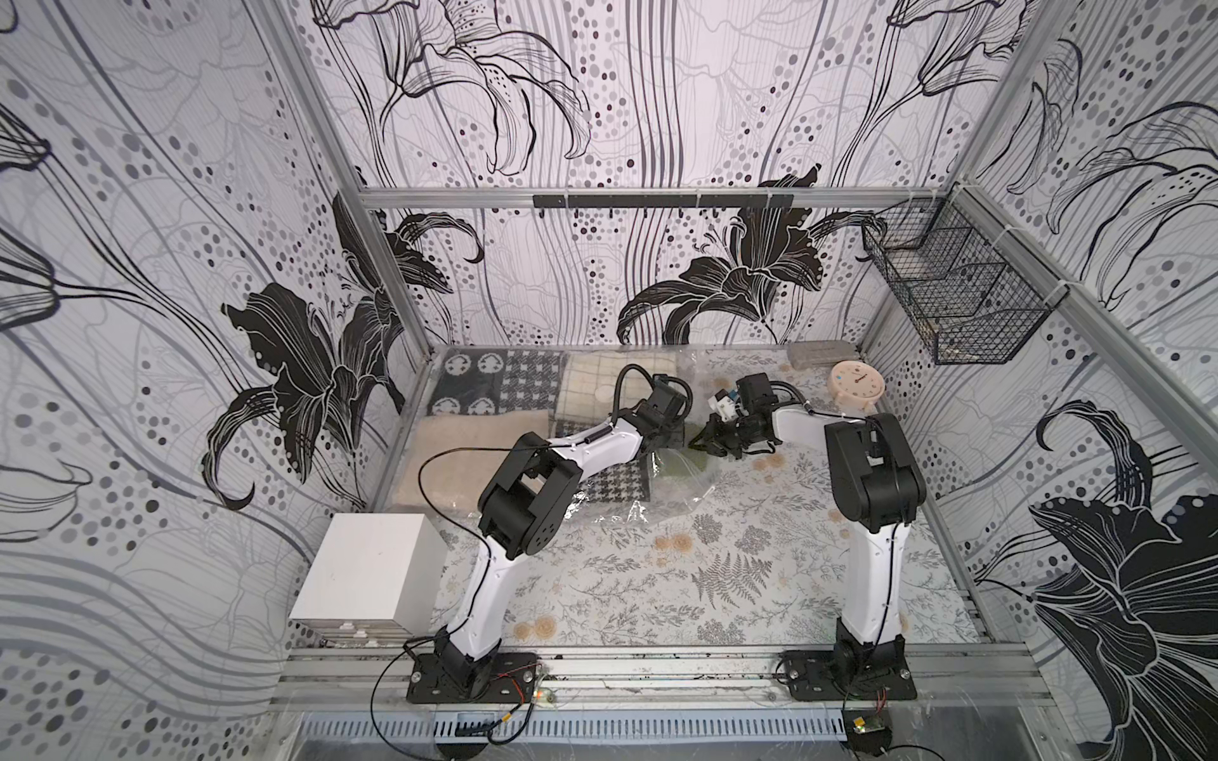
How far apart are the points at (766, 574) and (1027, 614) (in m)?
0.42
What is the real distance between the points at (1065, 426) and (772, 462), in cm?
47.6
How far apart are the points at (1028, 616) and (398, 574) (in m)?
1.03
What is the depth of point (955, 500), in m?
0.95
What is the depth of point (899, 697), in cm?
72.8
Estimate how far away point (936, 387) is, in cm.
101.0
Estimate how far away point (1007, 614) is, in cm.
81.5
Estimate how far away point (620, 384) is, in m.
0.78
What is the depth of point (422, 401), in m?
1.14
